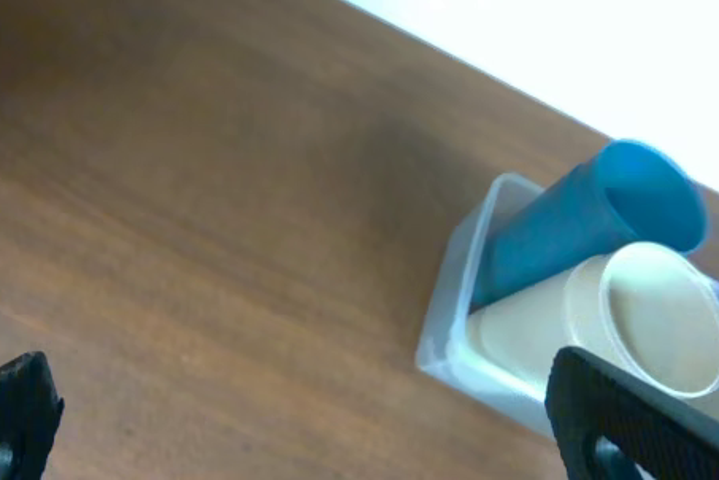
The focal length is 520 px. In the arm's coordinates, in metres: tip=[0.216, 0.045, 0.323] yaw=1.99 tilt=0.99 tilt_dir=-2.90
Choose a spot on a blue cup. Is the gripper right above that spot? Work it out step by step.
Blue cup: at (586, 228)
Where the gripper would land: (183, 456)
Offset right in the image ~ 0.248 m
Offset up in the image ~ 0.140 m
Image right, in the arm's axes = (cos(yaw), sin(yaw)) = (cos(1.99), sin(1.99)) = (-0.407, 0.913)
Image up, in the arm's axes = (-sin(yaw), cos(yaw)) = (-0.913, -0.407)
Move = offset right * image right + offset up * image up = 0.248 * (-0.407, 0.913) + 0.140 * (-0.913, -0.407) = (-0.229, 0.169) m
Goal = tip + move = (0.216, 0.045) + (-0.229, 0.169) = (-0.013, 0.214) m
Distance to move = sqrt((-0.229)**2 + 0.169**2) = 0.285 m
Lined up (within 0.02 m)? 0.285 >= 0.02, so no
